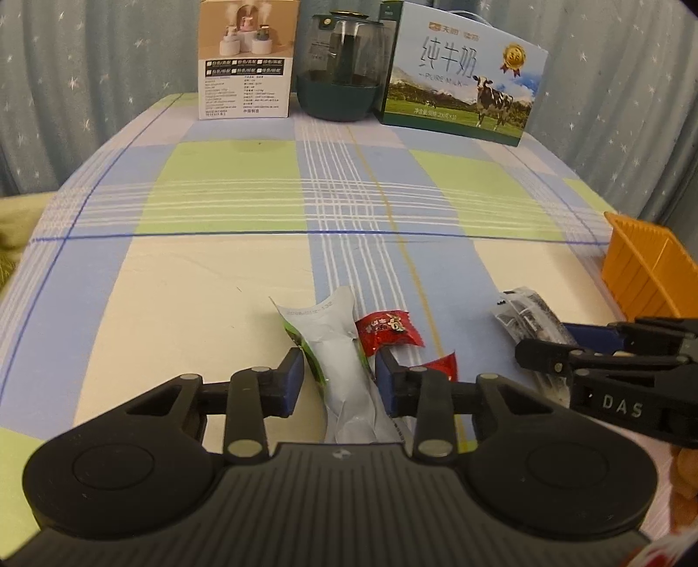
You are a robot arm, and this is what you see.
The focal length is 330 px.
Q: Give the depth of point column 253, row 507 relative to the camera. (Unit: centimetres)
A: 4.3 cm
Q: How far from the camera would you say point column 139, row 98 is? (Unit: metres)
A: 0.549 m
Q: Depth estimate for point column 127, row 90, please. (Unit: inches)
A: 20.8 in
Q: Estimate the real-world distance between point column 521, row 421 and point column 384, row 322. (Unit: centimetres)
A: 12.9 cm
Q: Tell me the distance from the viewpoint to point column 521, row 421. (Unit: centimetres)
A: 6.3 cm
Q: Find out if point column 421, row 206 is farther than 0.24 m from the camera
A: yep
